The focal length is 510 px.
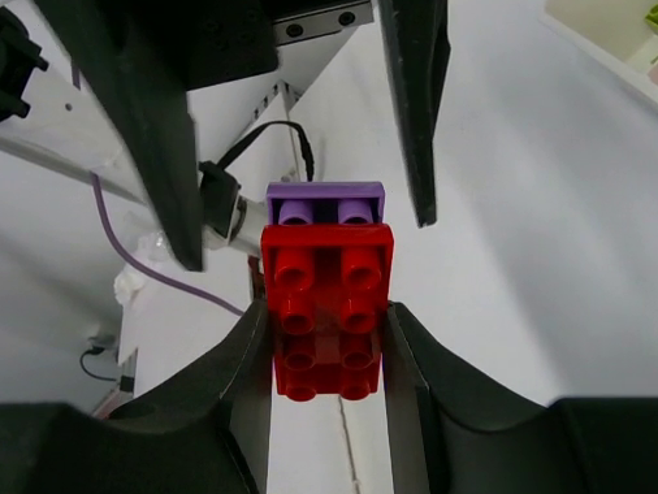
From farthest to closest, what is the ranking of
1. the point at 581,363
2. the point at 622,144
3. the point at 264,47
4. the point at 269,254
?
the point at 622,144
the point at 581,363
the point at 264,47
the point at 269,254

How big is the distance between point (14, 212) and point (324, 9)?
3.463 ft

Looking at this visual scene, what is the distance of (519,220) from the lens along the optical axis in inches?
16.01

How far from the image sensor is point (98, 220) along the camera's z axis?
1.076 m

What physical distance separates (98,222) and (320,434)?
30.98 inches

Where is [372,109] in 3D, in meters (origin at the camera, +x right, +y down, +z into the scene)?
(0.054, -0.169, 0.628)

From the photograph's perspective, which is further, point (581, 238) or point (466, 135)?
point (466, 135)

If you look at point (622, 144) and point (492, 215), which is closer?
point (622, 144)

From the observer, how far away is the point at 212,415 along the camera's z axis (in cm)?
7.3

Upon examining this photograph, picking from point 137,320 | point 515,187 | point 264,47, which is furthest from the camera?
point 137,320

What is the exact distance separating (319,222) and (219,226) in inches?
18.19

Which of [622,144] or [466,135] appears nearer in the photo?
[622,144]

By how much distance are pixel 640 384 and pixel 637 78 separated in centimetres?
17.7

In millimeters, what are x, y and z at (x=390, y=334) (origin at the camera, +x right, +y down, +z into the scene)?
(14, 20, 115)

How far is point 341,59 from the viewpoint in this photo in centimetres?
73.5

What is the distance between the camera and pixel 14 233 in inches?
42.39

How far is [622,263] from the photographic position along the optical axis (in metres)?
0.332

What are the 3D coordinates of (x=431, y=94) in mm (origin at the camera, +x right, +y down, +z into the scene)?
(28, -43, 141)

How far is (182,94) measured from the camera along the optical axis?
0.620 feet

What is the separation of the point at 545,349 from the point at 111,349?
50.72 inches

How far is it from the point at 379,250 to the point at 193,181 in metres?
0.080

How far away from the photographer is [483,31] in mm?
515

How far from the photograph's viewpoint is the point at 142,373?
3.037ft
